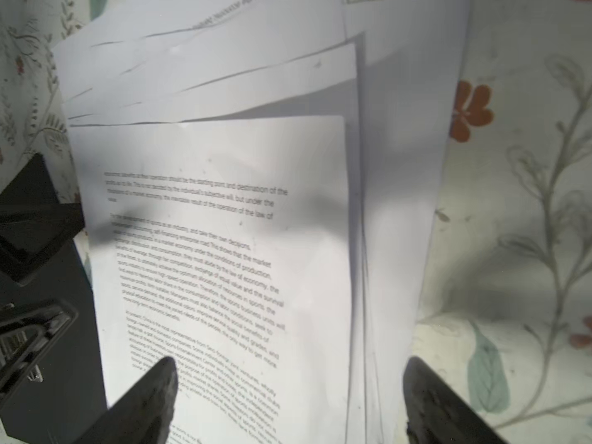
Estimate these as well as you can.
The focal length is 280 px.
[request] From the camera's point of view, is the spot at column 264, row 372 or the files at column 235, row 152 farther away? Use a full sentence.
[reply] Ranking the files at column 235, row 152 and the spot at column 264, row 372 by depth, the farther comes out as the spot at column 264, row 372.
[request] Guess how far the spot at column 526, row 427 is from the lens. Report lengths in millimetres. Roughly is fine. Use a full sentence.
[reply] The depth at the spot at column 526, row 427 is 106 millimeters.
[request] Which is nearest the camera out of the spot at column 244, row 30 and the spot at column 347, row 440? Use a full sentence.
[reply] Of the spot at column 244, row 30 and the spot at column 347, row 440, nearest the camera position is the spot at column 244, row 30.
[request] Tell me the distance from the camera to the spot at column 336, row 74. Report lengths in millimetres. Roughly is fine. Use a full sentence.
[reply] Measured from the camera, the spot at column 336, row 74 is 108 millimeters away.
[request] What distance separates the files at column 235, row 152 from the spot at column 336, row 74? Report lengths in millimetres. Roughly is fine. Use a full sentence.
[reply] As the crow flies, the files at column 235, row 152 to the spot at column 336, row 74 is 59 millimeters.
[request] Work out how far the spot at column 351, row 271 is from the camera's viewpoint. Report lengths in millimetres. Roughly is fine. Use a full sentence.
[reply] The spot at column 351, row 271 is at a depth of 123 millimeters.
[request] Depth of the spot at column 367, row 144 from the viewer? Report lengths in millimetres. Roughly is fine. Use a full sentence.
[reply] Looking through the camera, the spot at column 367, row 144 is about 109 millimeters away.
